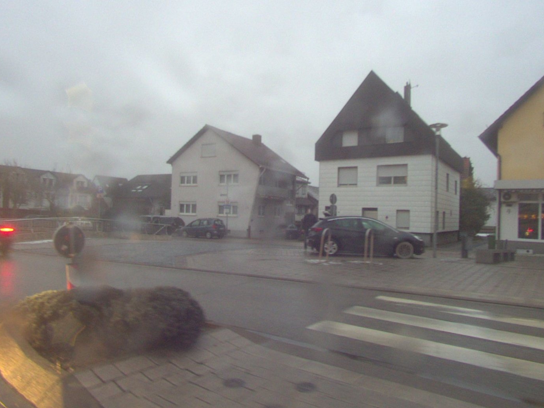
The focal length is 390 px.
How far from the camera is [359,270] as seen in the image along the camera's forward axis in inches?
410

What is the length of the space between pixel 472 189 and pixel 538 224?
24657 mm

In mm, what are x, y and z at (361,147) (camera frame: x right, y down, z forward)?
(6687, -4169, 29757)

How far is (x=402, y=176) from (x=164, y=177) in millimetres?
41196

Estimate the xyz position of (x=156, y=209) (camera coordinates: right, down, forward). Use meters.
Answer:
(-16.06, 0.77, 53.87)

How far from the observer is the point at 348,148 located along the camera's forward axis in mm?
30346

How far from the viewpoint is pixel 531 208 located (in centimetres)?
2287

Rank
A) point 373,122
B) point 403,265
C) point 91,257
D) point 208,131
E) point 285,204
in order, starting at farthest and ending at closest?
point 285,204 → point 208,131 → point 373,122 → point 403,265 → point 91,257

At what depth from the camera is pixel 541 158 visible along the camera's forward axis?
22570 millimetres

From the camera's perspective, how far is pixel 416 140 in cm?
2778

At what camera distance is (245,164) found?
114 ft

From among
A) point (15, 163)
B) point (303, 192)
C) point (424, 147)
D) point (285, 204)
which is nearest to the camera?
point (424, 147)

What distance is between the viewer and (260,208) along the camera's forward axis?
3661 centimetres

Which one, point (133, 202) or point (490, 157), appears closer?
point (490, 157)

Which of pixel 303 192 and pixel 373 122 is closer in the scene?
pixel 373 122

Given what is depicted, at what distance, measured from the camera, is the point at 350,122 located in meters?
30.4

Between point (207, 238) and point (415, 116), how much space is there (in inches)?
709

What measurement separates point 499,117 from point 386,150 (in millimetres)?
7428

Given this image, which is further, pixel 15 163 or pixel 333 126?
pixel 15 163

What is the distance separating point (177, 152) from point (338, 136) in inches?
632

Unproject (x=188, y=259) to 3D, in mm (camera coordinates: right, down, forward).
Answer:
(-2706, 1735, 12625)

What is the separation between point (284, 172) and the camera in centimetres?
3829

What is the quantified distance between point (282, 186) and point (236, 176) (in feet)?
21.6
